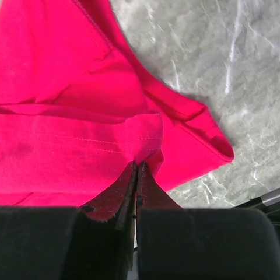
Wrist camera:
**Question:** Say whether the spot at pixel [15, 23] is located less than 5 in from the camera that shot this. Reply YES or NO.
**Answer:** NO

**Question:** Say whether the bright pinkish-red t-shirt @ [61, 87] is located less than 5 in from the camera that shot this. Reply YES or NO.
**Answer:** NO

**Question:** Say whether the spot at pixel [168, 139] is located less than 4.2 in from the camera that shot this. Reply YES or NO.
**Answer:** NO

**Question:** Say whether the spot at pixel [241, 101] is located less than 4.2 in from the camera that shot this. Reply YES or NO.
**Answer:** NO

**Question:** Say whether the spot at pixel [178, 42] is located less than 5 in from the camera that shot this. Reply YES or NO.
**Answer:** NO

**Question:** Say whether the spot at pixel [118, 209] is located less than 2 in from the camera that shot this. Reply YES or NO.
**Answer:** NO

